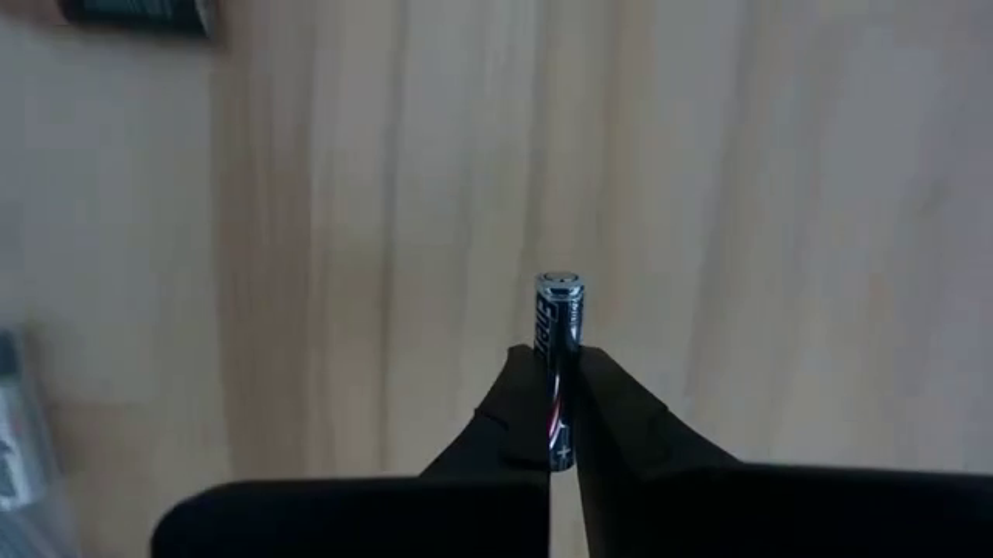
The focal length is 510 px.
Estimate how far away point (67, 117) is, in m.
0.140
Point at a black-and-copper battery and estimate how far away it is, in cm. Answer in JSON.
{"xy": [560, 287], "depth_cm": 9.2}
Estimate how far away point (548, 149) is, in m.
0.151
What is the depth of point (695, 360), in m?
0.164
